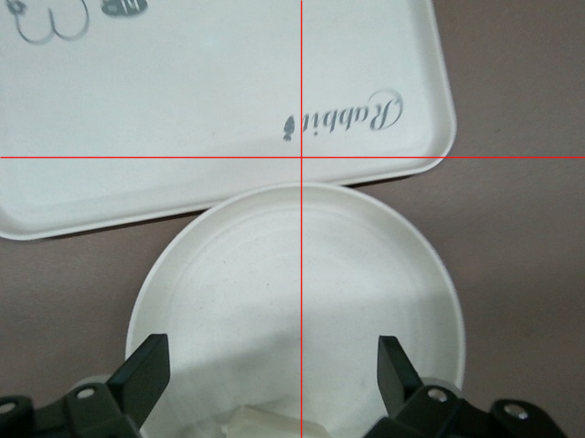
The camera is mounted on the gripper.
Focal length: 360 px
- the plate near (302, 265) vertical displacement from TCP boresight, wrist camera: 1 inch up.
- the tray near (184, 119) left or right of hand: Left.
